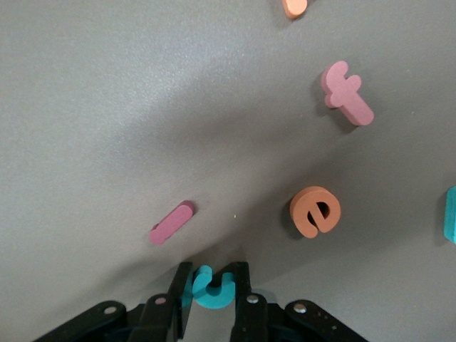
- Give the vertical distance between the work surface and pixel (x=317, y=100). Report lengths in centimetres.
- Around 0.0 cm
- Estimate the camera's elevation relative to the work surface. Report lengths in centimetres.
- Around 14.0 cm
